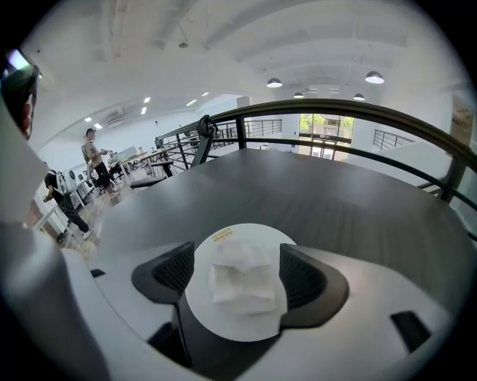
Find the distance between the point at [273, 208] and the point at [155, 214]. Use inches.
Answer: 12.1
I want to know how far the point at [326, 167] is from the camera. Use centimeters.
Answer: 39.8
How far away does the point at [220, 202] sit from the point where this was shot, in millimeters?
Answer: 290
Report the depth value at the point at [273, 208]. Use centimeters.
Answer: 24.8
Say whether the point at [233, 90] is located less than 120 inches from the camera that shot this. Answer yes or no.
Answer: no
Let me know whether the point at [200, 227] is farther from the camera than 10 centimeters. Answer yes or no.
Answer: yes
